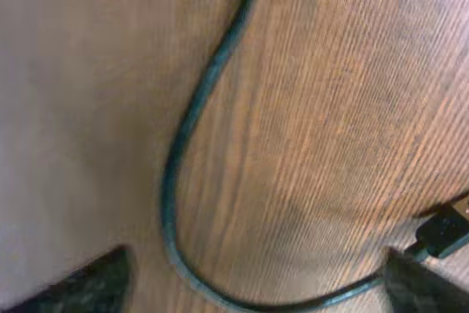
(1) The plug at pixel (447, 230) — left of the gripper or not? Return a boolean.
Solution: False
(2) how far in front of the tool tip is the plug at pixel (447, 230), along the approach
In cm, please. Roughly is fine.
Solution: Still 3cm.
